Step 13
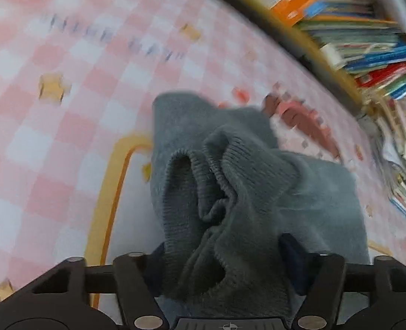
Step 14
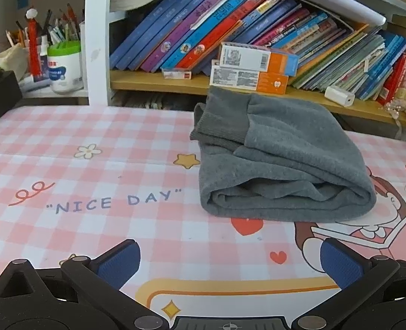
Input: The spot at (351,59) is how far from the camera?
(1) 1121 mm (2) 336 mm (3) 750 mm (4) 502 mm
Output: 4
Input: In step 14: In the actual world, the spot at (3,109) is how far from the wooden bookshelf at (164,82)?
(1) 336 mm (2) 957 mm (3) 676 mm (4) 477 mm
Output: 1
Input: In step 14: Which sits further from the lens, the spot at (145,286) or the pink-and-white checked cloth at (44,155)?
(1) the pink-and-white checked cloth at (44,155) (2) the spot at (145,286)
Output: 1
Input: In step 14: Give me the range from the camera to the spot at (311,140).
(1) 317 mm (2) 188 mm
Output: 1
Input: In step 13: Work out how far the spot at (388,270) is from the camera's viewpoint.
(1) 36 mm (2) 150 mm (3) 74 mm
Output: 3
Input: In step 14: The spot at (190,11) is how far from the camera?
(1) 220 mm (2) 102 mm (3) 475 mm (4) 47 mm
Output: 3
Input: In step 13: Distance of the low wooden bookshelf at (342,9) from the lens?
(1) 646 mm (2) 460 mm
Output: 2
